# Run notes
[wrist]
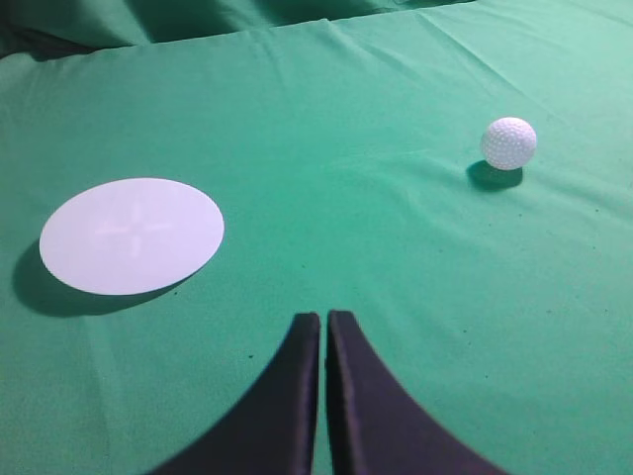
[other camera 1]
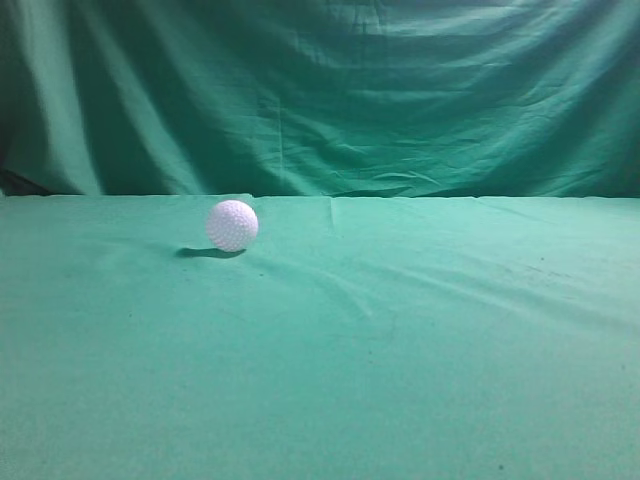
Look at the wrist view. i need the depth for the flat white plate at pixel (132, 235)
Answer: 33.6 centimeters
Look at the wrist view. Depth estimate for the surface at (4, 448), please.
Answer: 23.1 centimeters
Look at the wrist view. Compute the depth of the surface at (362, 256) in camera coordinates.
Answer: 31.8 centimeters
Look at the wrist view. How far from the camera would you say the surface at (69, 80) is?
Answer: 57.1 centimeters
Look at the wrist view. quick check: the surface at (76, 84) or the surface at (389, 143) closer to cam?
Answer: the surface at (389, 143)
